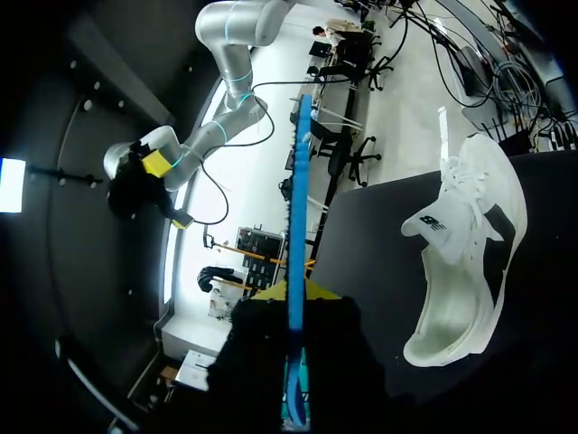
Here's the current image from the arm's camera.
Query: I need to know which of the spot at pixel (200, 242) and the spot at pixel (374, 325) is farther from the camera.
Result: The spot at pixel (200, 242).
Query: I need to know which of the spot at pixel (455, 246) and the spot at pixel (262, 303) is farther from the camera.
Result: The spot at pixel (455, 246).
Query: I need to know which of the spot at pixel (420, 284) and the spot at pixel (452, 234) is farther from the camera.
Result: The spot at pixel (420, 284).
Query: What's the length of the vector from the spot at pixel (200, 242) to the spot at pixel (452, 234) in cm?
Result: 353.6 centimeters.
